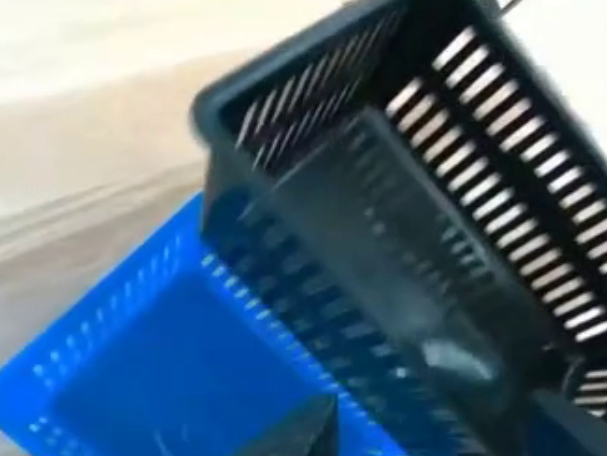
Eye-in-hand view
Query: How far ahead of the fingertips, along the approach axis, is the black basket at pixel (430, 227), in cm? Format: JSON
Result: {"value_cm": 13.7}
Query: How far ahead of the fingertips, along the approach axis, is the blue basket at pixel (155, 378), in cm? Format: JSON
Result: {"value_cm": 15.4}
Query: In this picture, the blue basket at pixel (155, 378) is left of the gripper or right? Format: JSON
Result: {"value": "left"}
